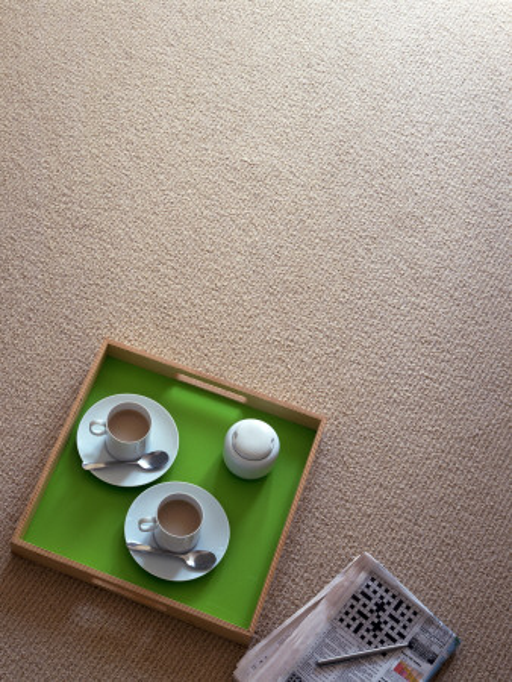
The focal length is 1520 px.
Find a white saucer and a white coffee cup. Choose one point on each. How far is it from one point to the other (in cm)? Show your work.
White saucer: pixel (205, 541), depth: about 214.4 cm
White coffee cup: pixel (176, 522), depth: about 212.4 cm
Difference in the image plane: about 5.0 cm
Depth difference = 214.4 - 212.4 = 2.0 cm
Straight-line distance = sqrt(difference in the image plane^2 + depth difference^2) = sqrt(5.0^2 + 2.0^2) = 5.4 cm
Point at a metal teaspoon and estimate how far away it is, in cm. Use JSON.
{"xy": [188, 556], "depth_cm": 212.3}
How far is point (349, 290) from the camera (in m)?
2.449
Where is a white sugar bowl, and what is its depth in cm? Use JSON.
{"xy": [250, 449], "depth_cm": 215.4}
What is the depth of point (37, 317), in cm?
235.8
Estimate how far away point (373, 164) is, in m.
2.580
